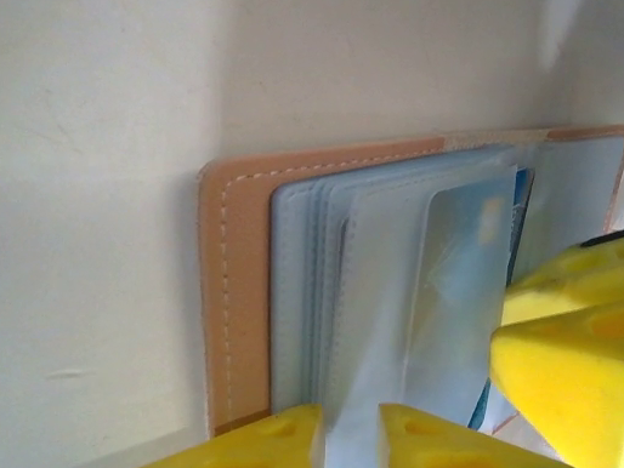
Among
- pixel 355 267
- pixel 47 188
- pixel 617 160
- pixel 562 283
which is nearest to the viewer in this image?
pixel 47 188

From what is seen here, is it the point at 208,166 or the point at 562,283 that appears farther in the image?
the point at 562,283

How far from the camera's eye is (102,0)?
61mm

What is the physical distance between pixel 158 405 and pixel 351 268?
0.041m

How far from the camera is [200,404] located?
0.089m

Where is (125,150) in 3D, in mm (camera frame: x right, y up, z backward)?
(-26, 12, -68)

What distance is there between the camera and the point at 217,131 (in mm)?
76

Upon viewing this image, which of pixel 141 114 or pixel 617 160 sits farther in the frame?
pixel 617 160

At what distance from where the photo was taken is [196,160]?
0.075m

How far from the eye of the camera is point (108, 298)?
7.3cm

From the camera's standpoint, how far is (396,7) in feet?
0.296

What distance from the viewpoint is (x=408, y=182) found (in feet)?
0.285

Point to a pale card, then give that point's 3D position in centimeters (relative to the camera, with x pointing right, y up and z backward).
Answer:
(470, 287), at (3.7, -1.3, -10.9)

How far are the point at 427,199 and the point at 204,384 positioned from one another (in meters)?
0.055

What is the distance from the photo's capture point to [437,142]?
107 mm

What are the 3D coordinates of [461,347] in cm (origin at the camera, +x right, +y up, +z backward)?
(3.7, -2.8, -11.5)

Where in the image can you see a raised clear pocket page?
(372,324)

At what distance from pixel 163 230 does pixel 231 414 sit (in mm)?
36

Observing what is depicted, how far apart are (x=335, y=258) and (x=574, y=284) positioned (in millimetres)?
77
